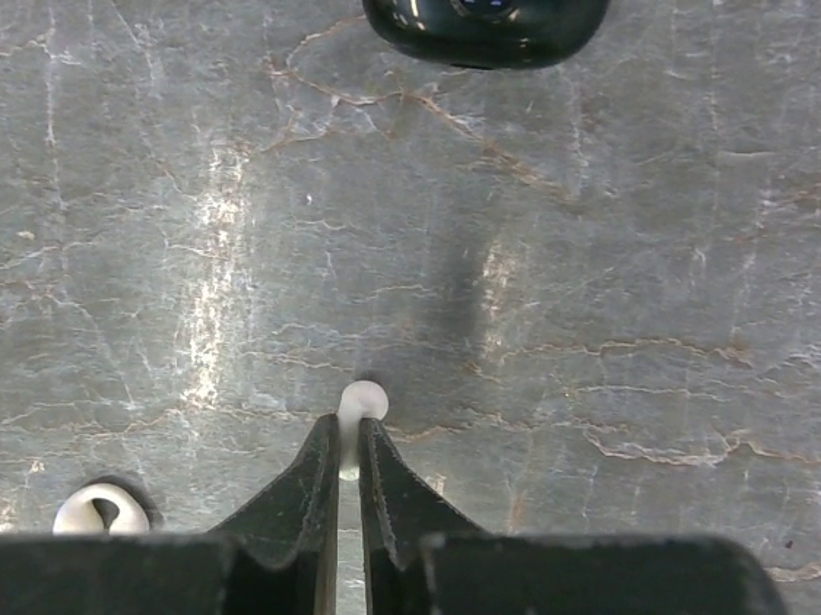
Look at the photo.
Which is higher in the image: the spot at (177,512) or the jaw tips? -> The jaw tips are higher in the image.
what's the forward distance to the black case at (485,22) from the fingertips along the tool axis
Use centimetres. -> Around 4.7 cm to go.
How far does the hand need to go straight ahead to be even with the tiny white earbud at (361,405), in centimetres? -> Roughly 1.0 cm ahead of the tips.
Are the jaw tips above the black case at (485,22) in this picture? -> No.
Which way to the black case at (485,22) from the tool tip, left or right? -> Right, that's it.
